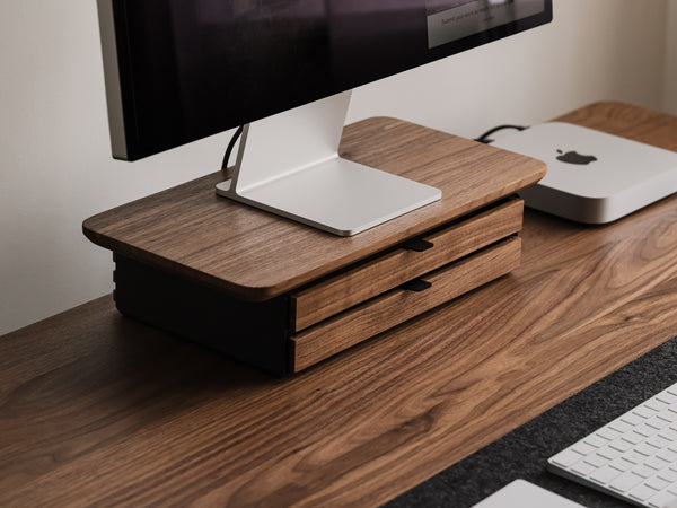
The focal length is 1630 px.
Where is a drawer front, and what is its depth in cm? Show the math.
Location: (403, 265)
Edge pixels: (292, 315), (522, 209)
Size in the image = sqrt((522 - 292)^2 + (315 - 209)^2) = 253 px
Physical size ≈ 26.9 cm
Distance = focal length * physical size / size in the image = 1630 * 26.9 / 253 = 173.3 cm
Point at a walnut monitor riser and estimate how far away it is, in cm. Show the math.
Location: (310, 268)
Edge pixels: (117, 295), (520, 210)
Size in the image = sqrt((520 - 117)^2 + (295 - 210)^2) = 412 px
Physical size ≈ 43.2 cm
Distance = focal length * physical size / size in the image = 1630 * 43.2 / 412 = 170.9 cm
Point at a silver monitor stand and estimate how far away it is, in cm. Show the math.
Location: (316, 173)
Edge pixels: (239, 146), (436, 200)
Size in the image = sqrt((436 - 239)^2 + (200 - 146)^2) = 204 px
Physical size ≈ 22.0 cm
Distance = focal length * physical size / size in the image = 1630 * 22.0 / 204 = 175.8 cm
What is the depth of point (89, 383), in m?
1.670
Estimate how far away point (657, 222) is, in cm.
202.9
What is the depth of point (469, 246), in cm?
182.3
